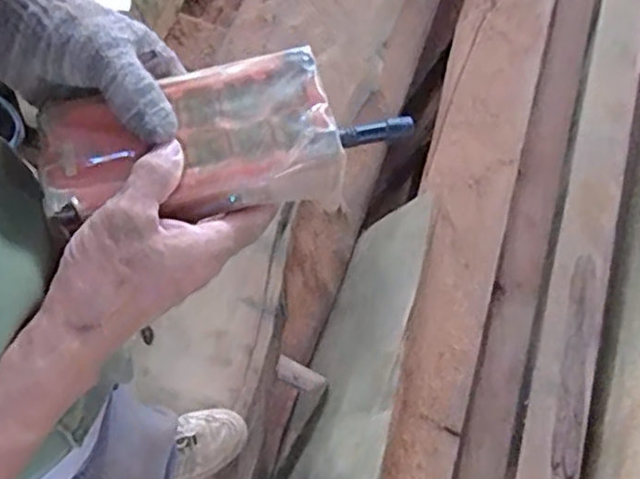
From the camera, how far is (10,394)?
31.0 cm

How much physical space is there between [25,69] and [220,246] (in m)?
0.158

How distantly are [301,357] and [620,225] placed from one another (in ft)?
2.332

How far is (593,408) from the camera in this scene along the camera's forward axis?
1190 mm

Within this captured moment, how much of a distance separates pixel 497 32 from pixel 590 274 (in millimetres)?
619

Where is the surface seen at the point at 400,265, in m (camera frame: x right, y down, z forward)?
(0.172, 0.055, 1.429)

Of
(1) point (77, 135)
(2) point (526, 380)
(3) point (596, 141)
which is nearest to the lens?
(1) point (77, 135)

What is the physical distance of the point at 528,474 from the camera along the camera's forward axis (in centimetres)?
116.1

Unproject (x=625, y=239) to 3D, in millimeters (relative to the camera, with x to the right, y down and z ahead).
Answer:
(589, 2, 1312)

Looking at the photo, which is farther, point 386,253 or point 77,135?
point 386,253

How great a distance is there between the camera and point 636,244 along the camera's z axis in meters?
1.292

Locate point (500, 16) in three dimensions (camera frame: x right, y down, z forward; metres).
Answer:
(0.423, -0.525, 1.604)

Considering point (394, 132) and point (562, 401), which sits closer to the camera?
point (394, 132)

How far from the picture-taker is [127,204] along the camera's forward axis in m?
0.331

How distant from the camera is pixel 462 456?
4.253 ft

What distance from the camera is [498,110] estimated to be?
4.871 feet

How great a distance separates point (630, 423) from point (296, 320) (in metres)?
0.688

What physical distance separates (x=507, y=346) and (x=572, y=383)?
0.603ft

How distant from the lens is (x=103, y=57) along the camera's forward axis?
1.184ft

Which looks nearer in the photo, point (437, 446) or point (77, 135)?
point (77, 135)

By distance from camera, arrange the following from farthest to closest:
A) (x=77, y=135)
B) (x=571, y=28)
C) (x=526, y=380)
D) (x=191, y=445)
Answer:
(x=571, y=28), (x=526, y=380), (x=191, y=445), (x=77, y=135)

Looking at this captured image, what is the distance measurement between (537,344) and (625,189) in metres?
0.355

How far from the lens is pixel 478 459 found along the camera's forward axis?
1.278m
